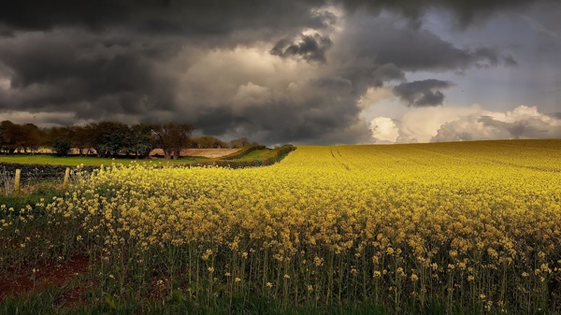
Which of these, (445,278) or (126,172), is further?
(126,172)

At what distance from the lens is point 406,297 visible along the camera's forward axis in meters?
8.62

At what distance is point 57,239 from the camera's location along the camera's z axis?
526 inches

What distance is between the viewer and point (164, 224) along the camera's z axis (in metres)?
10.6

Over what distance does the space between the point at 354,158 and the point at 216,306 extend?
60090 mm

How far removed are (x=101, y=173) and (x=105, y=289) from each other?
1354cm

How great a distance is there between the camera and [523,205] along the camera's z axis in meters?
14.7

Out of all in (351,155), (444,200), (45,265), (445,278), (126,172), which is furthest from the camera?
(351,155)

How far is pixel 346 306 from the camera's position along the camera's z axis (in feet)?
23.8

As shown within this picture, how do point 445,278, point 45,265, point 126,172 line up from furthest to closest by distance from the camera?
point 126,172, point 45,265, point 445,278

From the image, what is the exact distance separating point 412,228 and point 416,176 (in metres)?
22.0

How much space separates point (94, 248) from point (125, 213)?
2.06m

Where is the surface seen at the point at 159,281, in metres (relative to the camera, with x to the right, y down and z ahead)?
(-2.78, 2.85, 9.75)

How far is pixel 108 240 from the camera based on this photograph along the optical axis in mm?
11625

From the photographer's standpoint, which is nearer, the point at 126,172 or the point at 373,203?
the point at 373,203

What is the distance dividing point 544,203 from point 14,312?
18.1 metres

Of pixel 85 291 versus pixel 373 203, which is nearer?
pixel 85 291

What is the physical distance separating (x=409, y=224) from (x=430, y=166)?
37.5 m

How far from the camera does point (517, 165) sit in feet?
155

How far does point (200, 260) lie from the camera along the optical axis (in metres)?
11.2

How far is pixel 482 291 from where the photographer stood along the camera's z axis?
858 centimetres

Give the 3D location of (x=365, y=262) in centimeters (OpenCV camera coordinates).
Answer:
(183, 226, 919)

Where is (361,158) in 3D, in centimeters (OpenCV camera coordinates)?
(1242, 14, 6531)
